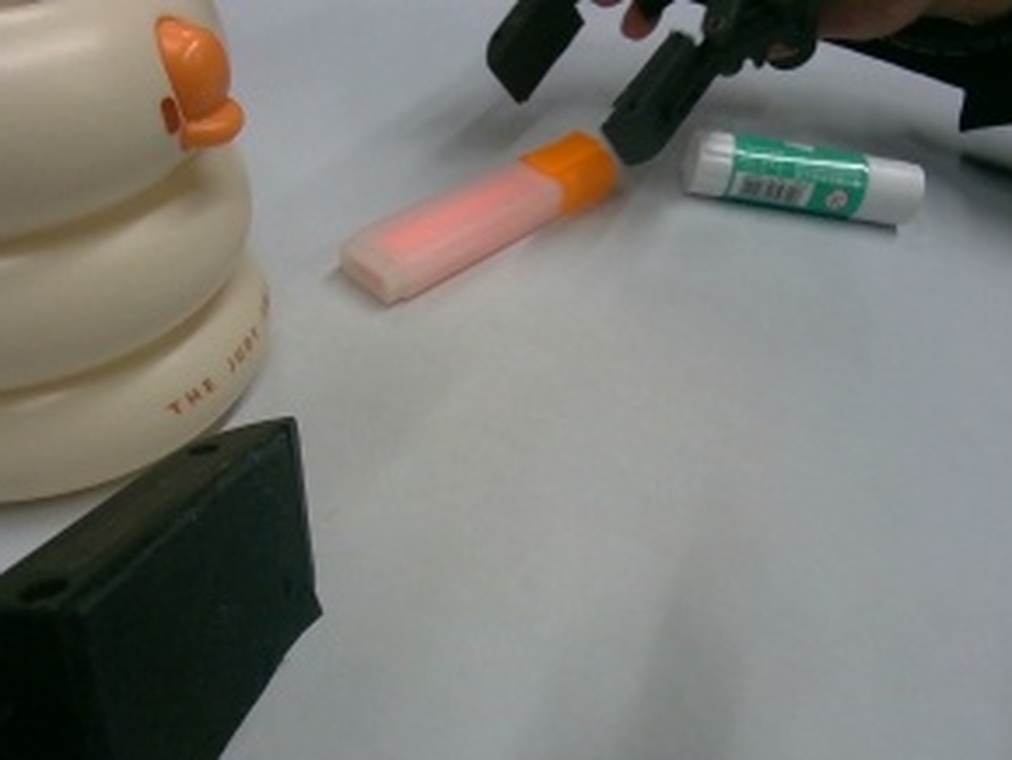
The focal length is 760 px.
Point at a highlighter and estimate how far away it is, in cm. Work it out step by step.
Position in the image: (435, 236)
Edge pixels: (465, 185), (497, 251)
Apparent size = sqrt((497 - 465)^2 + (251 - 185)^2) = 73 px
True size ≈ 2.5 cm
Depth = focal length * true size / apparent size = 760 * 2.5 / 73 = 26.0 cm
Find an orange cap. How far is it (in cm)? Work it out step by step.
Position in the image: (576, 162)
Edge pixels: (554, 143), (602, 199)
Apparent size = sqrt((602 - 554)^2 + (199 - 143)^2) = 74 px
True size ≈ 2.7 cm
Depth = focal length * true size / apparent size = 760 * 2.7 / 74 = 27.7 cm
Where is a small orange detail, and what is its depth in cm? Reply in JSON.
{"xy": [194, 57], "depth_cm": 13.4}
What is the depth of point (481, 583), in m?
0.175
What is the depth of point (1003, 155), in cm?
41.0
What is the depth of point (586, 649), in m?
0.168
